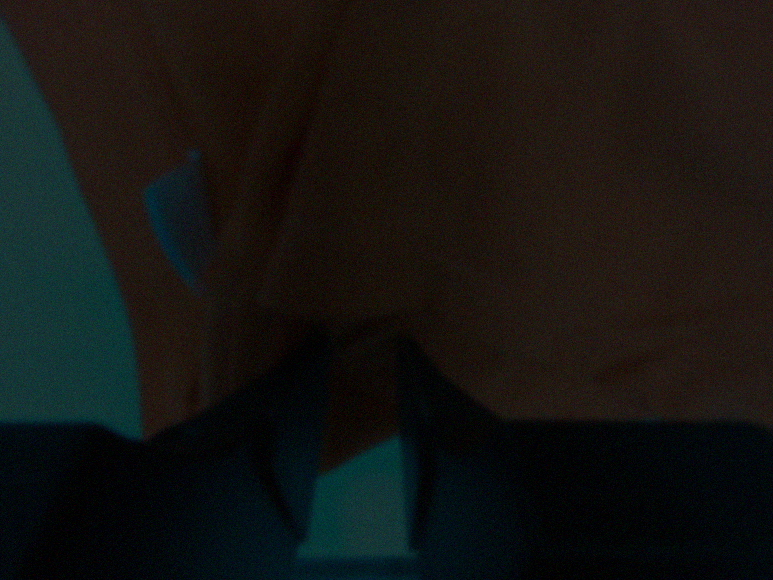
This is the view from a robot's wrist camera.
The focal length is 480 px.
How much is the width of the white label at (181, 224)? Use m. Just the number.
0.015
